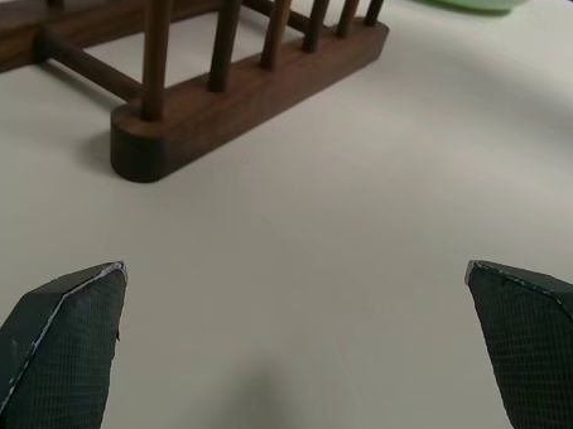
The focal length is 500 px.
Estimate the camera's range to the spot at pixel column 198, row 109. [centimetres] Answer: 18.4 centimetres
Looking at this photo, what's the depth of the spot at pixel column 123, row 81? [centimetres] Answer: 19.4 centimetres
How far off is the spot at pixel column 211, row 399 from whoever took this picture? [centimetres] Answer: 11.6 centimetres
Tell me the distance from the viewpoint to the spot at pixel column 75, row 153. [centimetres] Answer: 17.4 centimetres
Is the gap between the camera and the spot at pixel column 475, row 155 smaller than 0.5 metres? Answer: Yes
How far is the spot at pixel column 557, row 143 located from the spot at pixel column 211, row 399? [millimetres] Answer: 244 millimetres
